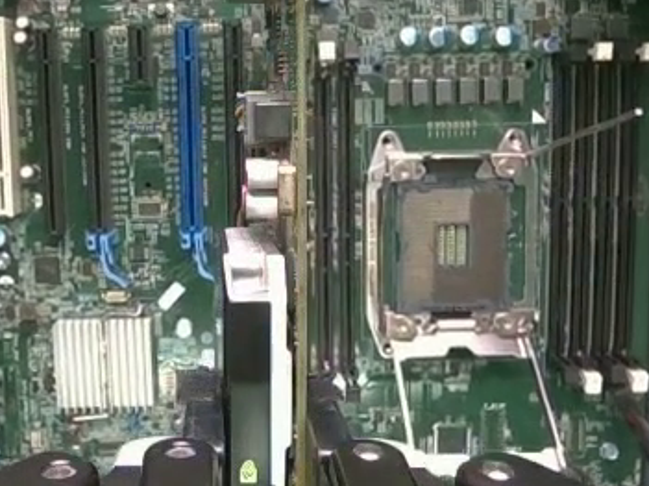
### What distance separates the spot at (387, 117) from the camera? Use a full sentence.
The range from the camera to the spot at (387, 117) is 32.8cm.

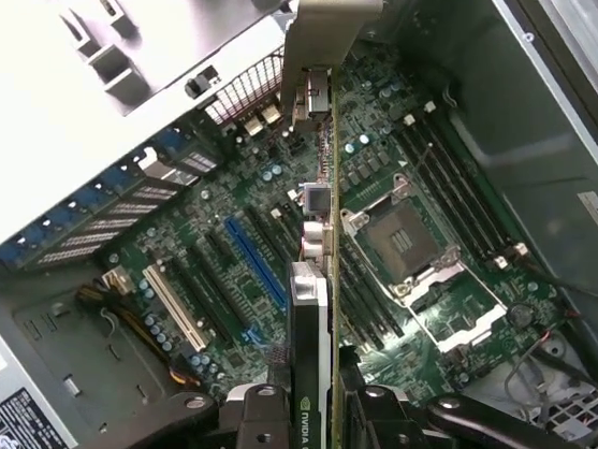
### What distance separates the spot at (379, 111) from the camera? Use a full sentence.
The range from the camera to the spot at (379, 111) is 37.4cm.

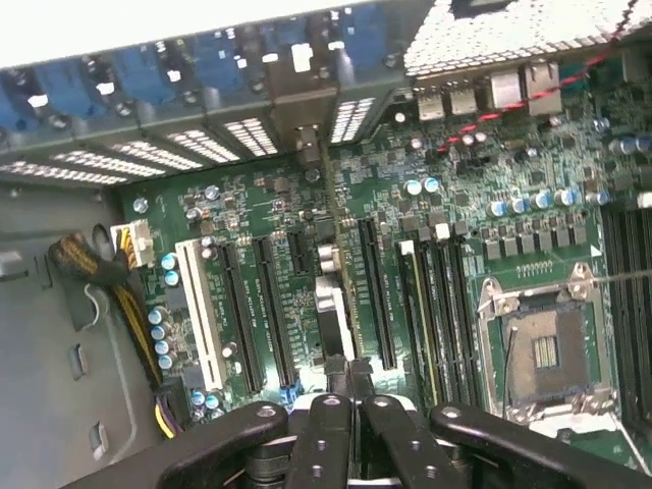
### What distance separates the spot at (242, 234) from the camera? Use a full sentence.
The range from the camera to the spot at (242, 234) is 23.4cm.

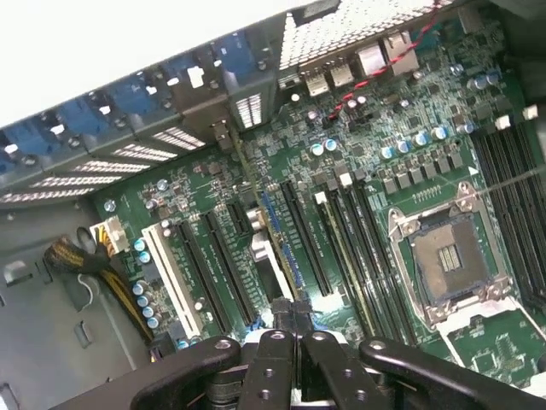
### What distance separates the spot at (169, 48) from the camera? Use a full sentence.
The range from the camera to the spot at (169, 48) is 9.3cm.

